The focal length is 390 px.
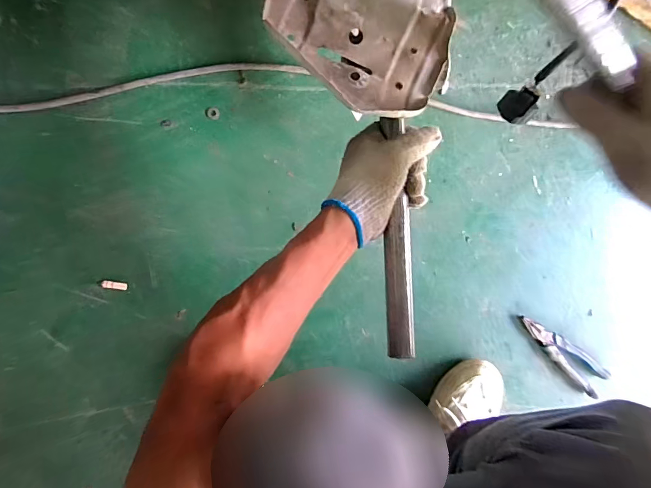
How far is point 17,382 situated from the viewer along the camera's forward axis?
0.57m

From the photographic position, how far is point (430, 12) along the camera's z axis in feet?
1.22

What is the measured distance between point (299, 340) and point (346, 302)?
0.10 meters

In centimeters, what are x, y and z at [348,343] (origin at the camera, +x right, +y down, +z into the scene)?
(3.7, 16.7, 66.6)

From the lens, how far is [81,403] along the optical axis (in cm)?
58.7

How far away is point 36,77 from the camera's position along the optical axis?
0.56 meters

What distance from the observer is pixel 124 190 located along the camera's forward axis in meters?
0.59

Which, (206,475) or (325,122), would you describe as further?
(325,122)

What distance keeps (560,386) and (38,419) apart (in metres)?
0.88

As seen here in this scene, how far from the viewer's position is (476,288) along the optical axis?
0.71m

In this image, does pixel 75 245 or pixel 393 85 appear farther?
pixel 75 245

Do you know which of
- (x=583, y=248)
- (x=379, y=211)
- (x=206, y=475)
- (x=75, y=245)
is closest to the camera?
(x=206, y=475)

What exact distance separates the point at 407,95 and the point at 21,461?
29.46 inches

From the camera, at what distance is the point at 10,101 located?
21.85 inches

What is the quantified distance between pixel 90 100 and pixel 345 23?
1.414 ft

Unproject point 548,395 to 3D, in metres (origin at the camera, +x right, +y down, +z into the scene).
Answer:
(0.397, 0.271, 0.737)

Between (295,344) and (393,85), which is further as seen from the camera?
(295,344)

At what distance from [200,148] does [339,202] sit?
351 mm

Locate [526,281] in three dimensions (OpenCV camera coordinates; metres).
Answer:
(0.355, 0.066, 0.727)

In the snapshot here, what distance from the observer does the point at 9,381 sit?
0.56m

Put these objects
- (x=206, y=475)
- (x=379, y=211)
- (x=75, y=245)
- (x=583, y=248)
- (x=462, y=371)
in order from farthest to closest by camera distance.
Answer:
(x=583, y=248), (x=462, y=371), (x=75, y=245), (x=379, y=211), (x=206, y=475)

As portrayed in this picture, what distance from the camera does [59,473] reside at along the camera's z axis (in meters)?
0.57

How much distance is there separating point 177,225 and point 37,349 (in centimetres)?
28.6
